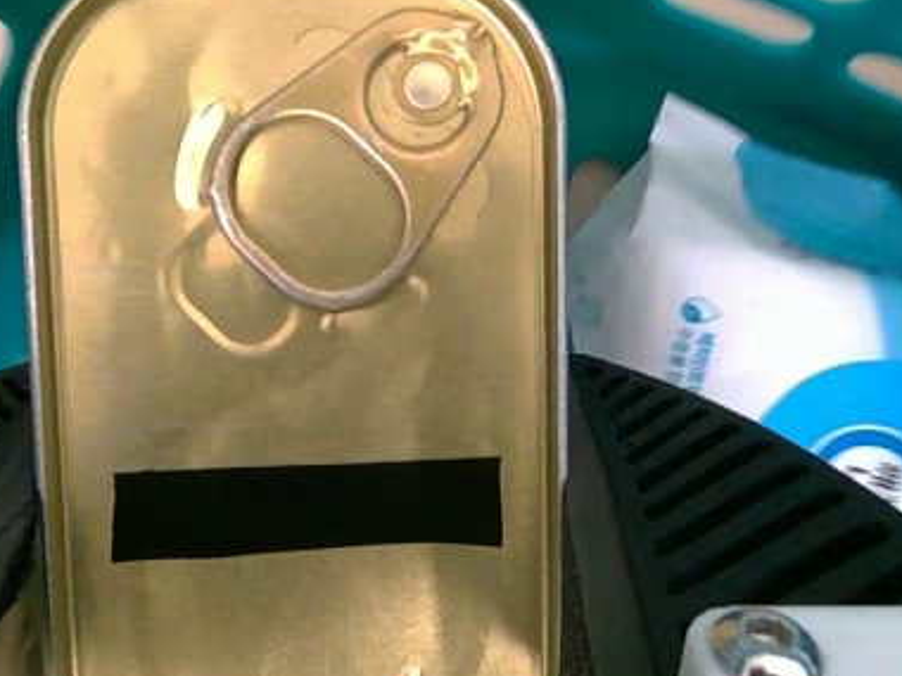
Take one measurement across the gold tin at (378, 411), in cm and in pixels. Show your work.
True size ≈ 5.7 cm
Edge pixels: (39, 421), (561, 406)
Size in the image = √((561 − 39)² + (421 − 406)²) = 522 px
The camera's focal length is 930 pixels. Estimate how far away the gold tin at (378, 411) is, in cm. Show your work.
Distance from the camera = focal length × true size ÷ size in the image = 930 × 5.7 ÷ 522 = 10.2 cm
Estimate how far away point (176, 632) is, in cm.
10.0
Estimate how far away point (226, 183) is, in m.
0.101
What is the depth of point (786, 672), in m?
0.065
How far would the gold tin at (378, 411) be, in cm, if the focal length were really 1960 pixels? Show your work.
Distance from the camera = focal length × true size ÷ size in the image = 1960 × 5.7 ÷ 522 = 21.4 cm
